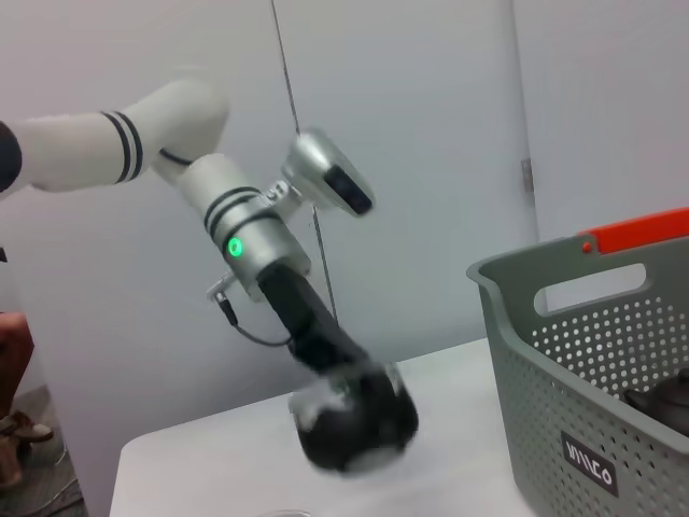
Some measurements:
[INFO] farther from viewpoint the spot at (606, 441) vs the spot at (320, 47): the spot at (320, 47)
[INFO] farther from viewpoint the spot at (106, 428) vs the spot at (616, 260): the spot at (106, 428)
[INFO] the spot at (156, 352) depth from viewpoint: 90.3 cm
